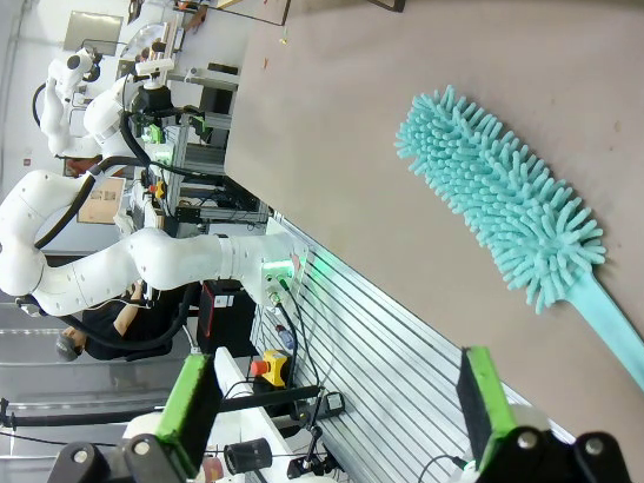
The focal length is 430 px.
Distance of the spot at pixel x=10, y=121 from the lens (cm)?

466.7 cm

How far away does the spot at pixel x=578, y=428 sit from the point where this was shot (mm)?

335 mm

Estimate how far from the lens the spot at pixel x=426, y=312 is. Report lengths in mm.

523 mm

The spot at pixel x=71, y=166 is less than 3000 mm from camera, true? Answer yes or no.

no

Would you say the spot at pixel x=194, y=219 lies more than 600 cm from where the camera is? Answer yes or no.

no

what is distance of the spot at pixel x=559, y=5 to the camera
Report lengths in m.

0.354 m

